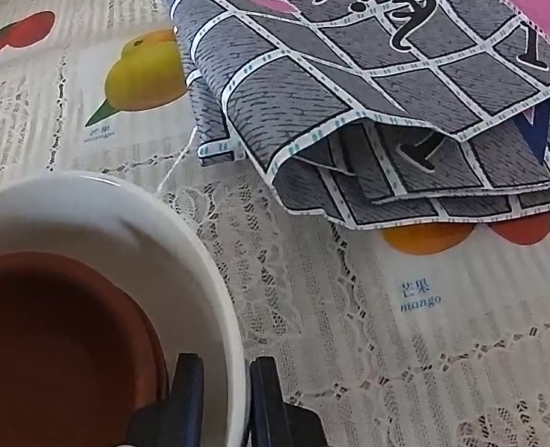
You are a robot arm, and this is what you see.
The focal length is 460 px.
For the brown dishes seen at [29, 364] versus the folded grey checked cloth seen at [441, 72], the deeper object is the folded grey checked cloth.
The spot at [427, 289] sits 16.5cm from the camera.
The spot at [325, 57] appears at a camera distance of 17.2cm.
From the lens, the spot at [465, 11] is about 21.0cm away.
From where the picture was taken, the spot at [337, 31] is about 20.2cm away.
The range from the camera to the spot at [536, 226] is 17.6cm.
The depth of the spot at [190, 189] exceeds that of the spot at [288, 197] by 5.3cm.
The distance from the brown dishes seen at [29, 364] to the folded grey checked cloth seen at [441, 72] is 19.4cm.
